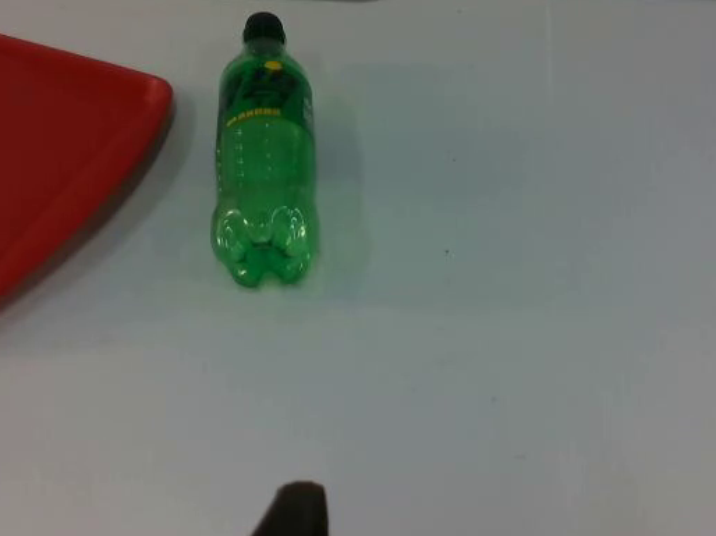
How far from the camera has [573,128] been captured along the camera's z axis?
0.616m

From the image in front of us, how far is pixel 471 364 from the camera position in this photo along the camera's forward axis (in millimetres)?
473

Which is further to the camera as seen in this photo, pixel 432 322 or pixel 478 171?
pixel 478 171

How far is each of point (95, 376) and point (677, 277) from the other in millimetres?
346

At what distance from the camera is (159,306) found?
1.659ft

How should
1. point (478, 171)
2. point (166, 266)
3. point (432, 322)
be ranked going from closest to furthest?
point (432, 322)
point (166, 266)
point (478, 171)

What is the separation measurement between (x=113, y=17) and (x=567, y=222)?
41.6 centimetres

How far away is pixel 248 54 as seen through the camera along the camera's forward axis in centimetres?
59.0

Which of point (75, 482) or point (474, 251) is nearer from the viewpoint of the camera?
point (75, 482)

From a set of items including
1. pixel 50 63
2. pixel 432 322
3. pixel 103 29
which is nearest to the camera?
pixel 432 322

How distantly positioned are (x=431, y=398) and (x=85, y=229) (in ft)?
0.830

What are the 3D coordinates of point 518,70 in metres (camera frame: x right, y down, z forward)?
(0.124, -0.153, 0.665)

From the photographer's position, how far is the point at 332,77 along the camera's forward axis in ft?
2.172

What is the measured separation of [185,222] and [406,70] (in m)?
0.224

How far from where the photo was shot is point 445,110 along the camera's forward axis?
2.074 ft

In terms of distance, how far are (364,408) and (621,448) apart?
13.5cm

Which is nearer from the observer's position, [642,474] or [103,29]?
[642,474]

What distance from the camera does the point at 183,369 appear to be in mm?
474

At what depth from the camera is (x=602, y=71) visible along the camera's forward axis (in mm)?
663

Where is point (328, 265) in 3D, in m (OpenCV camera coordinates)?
(-0.019, -0.002, 0.527)

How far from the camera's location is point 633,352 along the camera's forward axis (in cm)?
47.7

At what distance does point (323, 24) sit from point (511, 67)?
0.525 feet

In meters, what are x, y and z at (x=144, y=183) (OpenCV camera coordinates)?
(-0.145, -0.057, 0.581)
